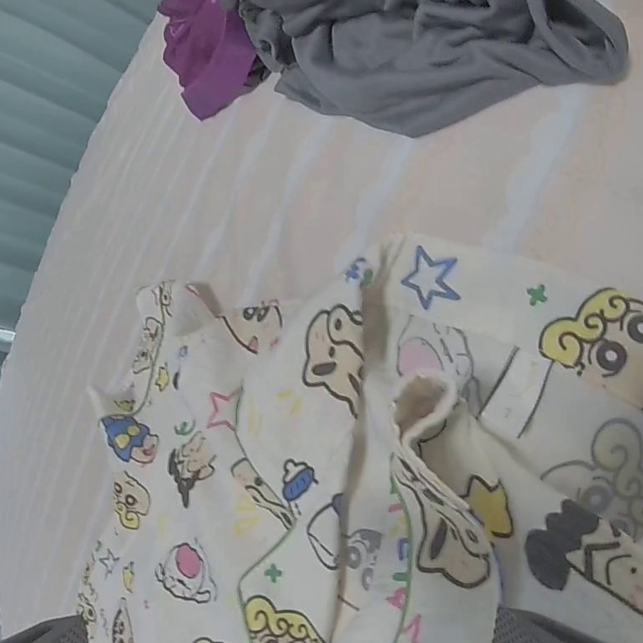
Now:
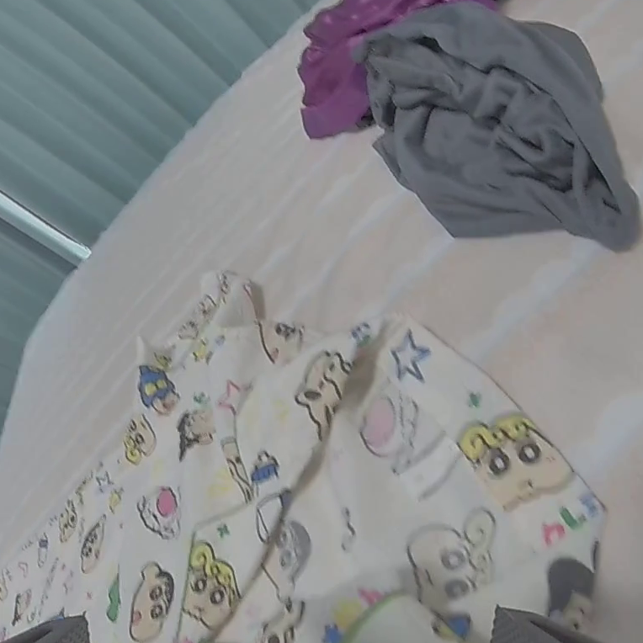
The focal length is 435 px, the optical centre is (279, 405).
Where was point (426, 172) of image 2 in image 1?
[353, 80]
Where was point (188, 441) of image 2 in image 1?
[187, 482]
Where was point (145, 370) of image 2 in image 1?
[109, 422]
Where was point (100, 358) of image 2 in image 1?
[61, 430]
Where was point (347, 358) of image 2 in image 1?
[353, 306]
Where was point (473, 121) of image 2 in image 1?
[383, 17]
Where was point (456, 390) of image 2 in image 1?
[509, 293]
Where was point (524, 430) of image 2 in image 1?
[622, 304]
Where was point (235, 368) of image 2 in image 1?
[213, 376]
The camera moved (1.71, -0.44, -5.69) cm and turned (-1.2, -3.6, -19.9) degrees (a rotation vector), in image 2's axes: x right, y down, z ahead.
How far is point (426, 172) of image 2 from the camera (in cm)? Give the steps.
Match in image 1: (353, 80)
Lens distortion: too large to triangulate
Estimated depth: about 24.4 cm
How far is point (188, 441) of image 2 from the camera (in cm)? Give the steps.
Match in image 1: (187, 482)
Lens distortion: small
With the camera's turn undone = (187, 482) rotated by (1.2, 3.6, 19.9) degrees = (196, 441)
Disparity in x = 196 - 188 = 8 px, too small to triangulate
Estimated depth: about 32.6 cm
